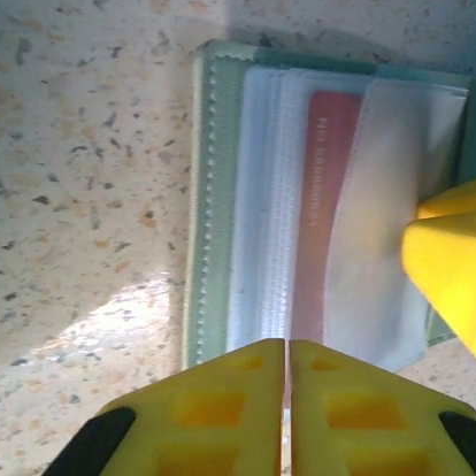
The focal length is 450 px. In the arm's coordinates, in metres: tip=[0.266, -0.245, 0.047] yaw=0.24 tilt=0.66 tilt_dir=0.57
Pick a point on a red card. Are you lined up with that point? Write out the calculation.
Red card: pixel (325, 201)
Spot straight below the gripper: (221, 308)
Gap right in the picture ≈ 0.028 m
Gap up in the picture ≈ 0.025 m
Picture right, in the arm's axes = (cos(yaw), sin(yaw)) = (cos(0.24), sin(0.24)) = (0.971, 0.238)
Picture up, in the arm's axes = (-sin(yaw), cos(yaw)) = (-0.238, 0.971)
Move = gap right × picture right + gap up × picture up = 0.028 × (0.971, 0.238) + 0.025 × (-0.238, 0.971) = (0.021, 0.031) m
New position = tip + move = (0.266, -0.245) + (0.021, 0.031) = (0.287, -0.214) m
Length of the move = √(0.021² + 0.031²) = 0.037 m
Lined up (within 0.02 m)? 0.037 ≥ 0.02, so no
